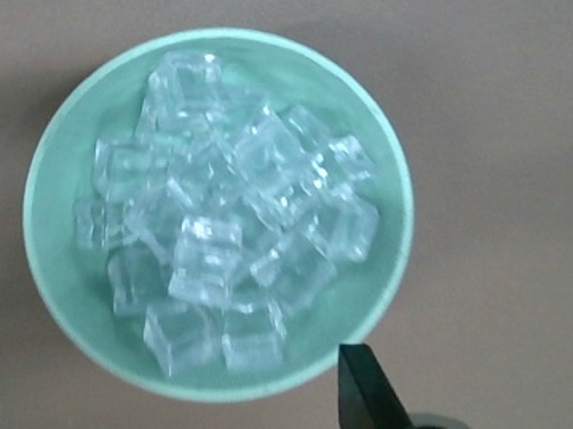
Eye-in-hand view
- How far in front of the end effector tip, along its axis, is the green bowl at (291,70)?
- roughly 5.4 centimetres
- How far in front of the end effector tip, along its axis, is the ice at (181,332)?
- roughly 6.7 centimetres
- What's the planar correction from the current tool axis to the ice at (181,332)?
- right: 0.1 centimetres, then down: 2.2 centimetres
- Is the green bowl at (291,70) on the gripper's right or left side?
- right
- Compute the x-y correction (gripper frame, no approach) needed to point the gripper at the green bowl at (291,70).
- right: 3.9 centimetres, then up: 7.6 centimetres
